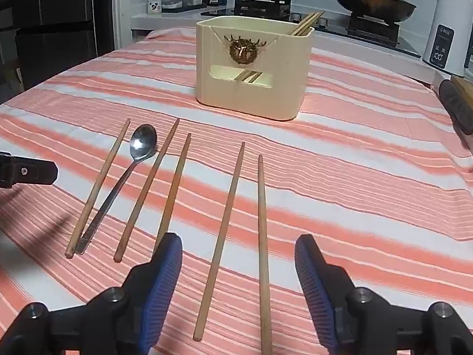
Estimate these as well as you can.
Which side, left or right, should the arm veer to avoid clipping the white kettle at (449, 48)?
Answer:
Left
Viewed in portrait after a clockwise quarter-turn, does the white kettle lie toward the top or bottom?
Answer:
Bottom
